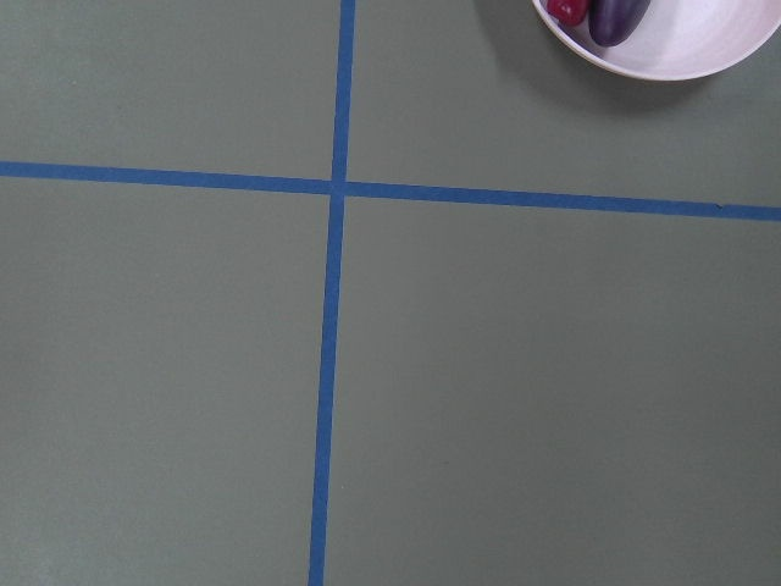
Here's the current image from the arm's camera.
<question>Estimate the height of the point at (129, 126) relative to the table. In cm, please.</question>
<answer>roughly 0.0 cm</answer>
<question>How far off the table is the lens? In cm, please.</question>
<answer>roughly 38.8 cm</answer>
